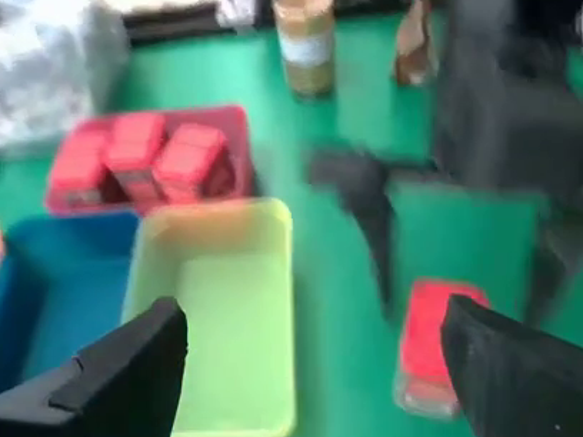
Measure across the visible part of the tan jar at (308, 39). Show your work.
Physical span ≈ 6.4 cm
Edges: (279, 39), (333, 39)
Span in pixels = 333 − 279 = 54 px
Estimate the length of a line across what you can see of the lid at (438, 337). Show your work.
Physical span ≈ 6.9 cm
Edges: (427, 380), (453, 282)
Span in pixels = √((453 − 427)² + (380 − 282)²) = 101 px
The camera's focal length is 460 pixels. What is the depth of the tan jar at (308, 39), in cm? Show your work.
Depth = focal length × physical span ÷ span in pixels = 460 × 6.4 ÷ 54 = 54.5 cm
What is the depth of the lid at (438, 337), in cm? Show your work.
Depth = focal length × physical span ÷ span in pixels = 460 × 6.9 ÷ 101 = 31.4 cm
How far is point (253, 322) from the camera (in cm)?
42.1
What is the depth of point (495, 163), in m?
0.195
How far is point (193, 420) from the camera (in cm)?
37.7
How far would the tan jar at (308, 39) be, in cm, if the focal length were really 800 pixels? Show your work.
Depth = focal length × physical span ÷ span in pixels = 800 × 6.4 ÷ 54 = 94.8 cm
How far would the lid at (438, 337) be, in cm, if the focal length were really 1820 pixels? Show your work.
Depth = focal length × physical span ÷ span in pixels = 1820 × 6.9 ÷ 101 = 124.3 cm
